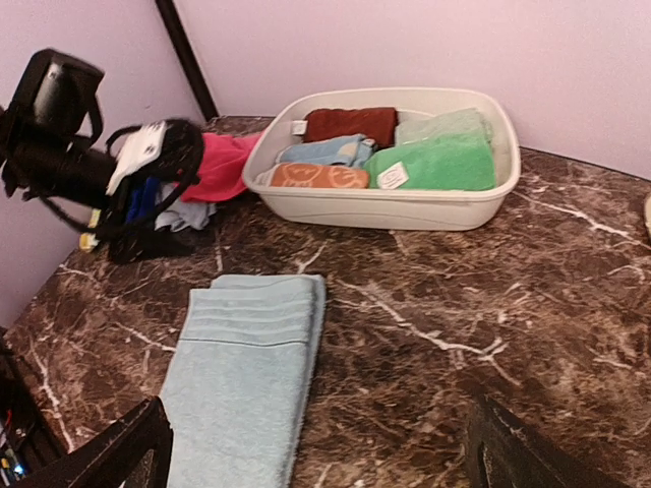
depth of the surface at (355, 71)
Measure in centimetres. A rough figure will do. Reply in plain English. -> In camera coordinates, the surface at (355, 71) has a depth of 58 cm.
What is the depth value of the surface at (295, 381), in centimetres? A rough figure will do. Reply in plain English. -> The surface at (295, 381) has a depth from the camera of 31 cm.
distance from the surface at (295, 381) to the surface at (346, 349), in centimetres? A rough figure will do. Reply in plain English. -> The 3D distance between the surface at (295, 381) and the surface at (346, 349) comes to 6 cm.
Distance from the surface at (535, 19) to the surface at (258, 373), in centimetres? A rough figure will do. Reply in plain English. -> The surface at (535, 19) lies at a distance from the surface at (258, 373) of about 58 cm.
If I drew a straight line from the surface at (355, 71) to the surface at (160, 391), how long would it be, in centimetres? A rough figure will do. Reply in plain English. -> The Euclidean distance from the surface at (355, 71) to the surface at (160, 391) measures 59 cm.
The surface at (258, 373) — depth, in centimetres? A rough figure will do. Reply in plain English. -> Seen from the camera, the surface at (258, 373) lies at a depth of 32 cm.
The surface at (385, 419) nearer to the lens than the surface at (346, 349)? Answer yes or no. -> Yes
